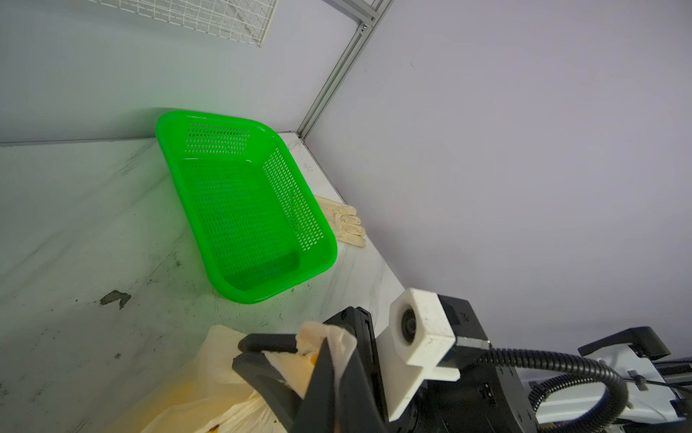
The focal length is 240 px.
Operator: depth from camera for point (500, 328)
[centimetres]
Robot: 68.6 cm.
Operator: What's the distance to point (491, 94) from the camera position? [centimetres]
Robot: 56.7 cm.
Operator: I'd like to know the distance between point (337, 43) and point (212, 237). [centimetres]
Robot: 57.4 cm.
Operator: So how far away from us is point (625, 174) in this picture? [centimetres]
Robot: 48.1 cm.
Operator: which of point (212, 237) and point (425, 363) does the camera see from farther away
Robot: Point (212, 237).
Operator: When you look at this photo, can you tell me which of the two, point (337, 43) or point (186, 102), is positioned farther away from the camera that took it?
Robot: Point (337, 43).
